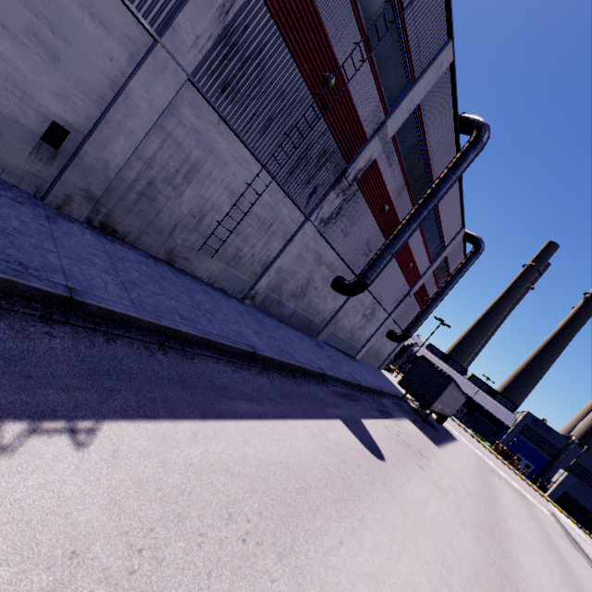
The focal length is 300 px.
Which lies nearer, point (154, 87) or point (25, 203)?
point (25, 203)

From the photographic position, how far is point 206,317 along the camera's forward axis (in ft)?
28.0

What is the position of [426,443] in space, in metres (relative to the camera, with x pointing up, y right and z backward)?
(-8.42, 7.47, -16.89)

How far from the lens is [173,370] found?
5590mm

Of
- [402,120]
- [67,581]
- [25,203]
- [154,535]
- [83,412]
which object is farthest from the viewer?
[402,120]

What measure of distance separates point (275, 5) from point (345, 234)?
32.2ft

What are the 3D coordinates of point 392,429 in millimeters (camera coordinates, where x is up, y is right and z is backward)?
(-6297, 4554, -13945)

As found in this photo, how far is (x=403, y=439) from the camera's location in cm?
1373

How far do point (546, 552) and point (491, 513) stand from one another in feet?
13.6

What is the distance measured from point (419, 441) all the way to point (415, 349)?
208 ft

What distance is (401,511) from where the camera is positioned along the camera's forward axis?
7.20 meters

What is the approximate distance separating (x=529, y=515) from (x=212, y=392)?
86.1 feet

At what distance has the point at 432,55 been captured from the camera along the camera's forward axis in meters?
13.1

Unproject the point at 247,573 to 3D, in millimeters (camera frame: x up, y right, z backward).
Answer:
(-3032, -530, -3229)

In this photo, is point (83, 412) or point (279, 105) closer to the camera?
point (83, 412)

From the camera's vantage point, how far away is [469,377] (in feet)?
237

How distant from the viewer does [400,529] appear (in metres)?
6.39

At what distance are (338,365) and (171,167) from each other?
12741 mm

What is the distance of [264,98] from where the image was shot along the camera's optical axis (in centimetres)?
966

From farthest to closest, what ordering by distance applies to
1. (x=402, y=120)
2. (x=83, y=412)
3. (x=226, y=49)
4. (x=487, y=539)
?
1. (x=402, y=120)
2. (x=487, y=539)
3. (x=226, y=49)
4. (x=83, y=412)

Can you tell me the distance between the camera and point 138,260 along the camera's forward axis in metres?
8.68

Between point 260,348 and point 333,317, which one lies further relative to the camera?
point 333,317

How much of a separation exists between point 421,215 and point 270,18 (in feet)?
38.8
